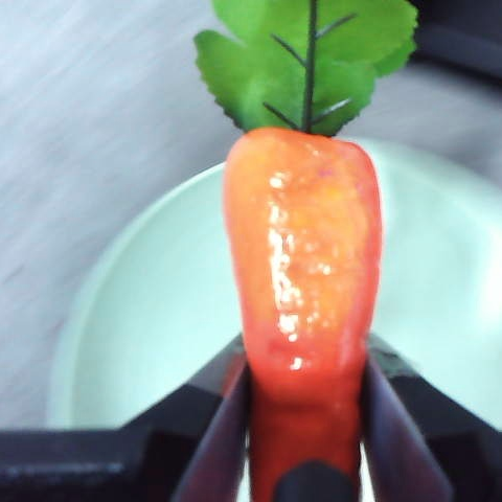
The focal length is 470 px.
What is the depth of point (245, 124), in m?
0.129
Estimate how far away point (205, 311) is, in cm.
22.1
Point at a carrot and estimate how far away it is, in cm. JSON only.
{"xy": [301, 196], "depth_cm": 10.2}
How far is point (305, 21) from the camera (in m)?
0.121
